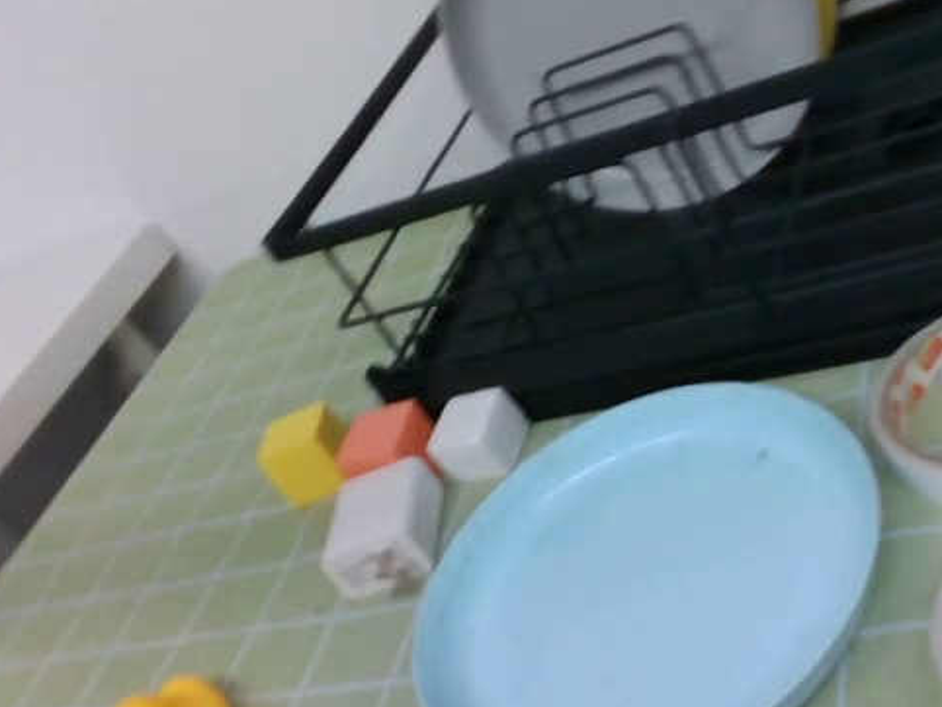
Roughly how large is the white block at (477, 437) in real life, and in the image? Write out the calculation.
Actual size ≈ 4.5 cm
Edges: (461, 479), (497, 388)
Size in pixels = √((497 − 461)² + (479 − 388)²) = 98 px
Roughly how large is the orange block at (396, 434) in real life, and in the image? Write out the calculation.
Actual size ≈ 4.5 cm
Edges: (341, 447), (432, 426)
Size in pixels = √((432 − 341)² + (447 − 426)²) = 93 px
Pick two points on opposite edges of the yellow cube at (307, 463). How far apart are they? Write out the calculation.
Actual size ≈ 4.6 cm
Edges: (291, 414), (319, 499)
Size in pixels = √((319 − 291)² + (499 − 414)²) = 89 px
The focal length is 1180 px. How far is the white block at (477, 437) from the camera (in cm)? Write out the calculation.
Distance from the camera = focal length × actual size / size in pixels = 1180 × 4.5 / 98 = 54.2 cm
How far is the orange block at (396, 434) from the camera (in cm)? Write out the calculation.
Distance from the camera = focal length × actual size / size in pixels = 1180 × 4.5 / 93 = 57.1 cm
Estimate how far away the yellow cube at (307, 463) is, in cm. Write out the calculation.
Distance from the camera = focal length × actual size / size in pixels = 1180 × 4.6 / 89 = 61.0 cm
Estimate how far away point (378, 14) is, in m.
0.79
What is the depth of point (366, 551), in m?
0.51
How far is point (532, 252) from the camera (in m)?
0.65
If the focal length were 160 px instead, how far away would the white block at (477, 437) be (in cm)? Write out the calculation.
Distance from the camera = focal length × actual size / size in pixels = 160 × 4.5 / 98 = 7.3 cm
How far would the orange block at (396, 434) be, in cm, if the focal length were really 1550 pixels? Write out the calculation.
Distance from the camera = focal length × actual size / size in pixels = 1550 × 4.5 / 93 = 75.0 cm
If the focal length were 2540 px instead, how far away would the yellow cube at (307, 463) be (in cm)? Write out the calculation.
Distance from the camera = focal length × actual size / size in pixels = 2540 × 4.6 / 89 = 131.3 cm
